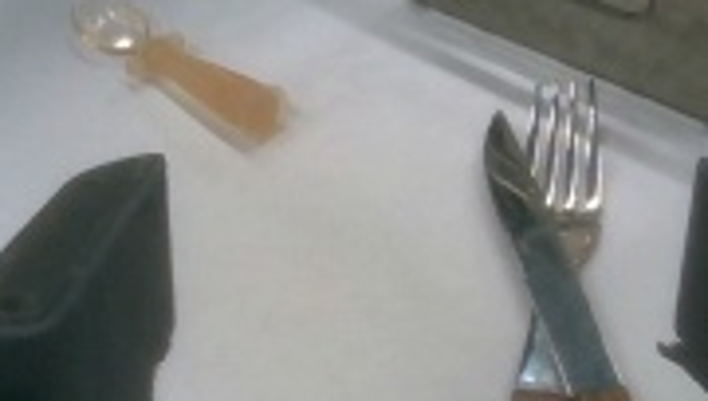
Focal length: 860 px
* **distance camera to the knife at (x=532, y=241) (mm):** 237
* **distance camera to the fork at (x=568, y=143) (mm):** 269
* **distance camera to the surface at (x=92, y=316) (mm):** 76
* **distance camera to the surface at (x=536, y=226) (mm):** 241
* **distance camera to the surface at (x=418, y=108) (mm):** 299
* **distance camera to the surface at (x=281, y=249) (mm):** 262
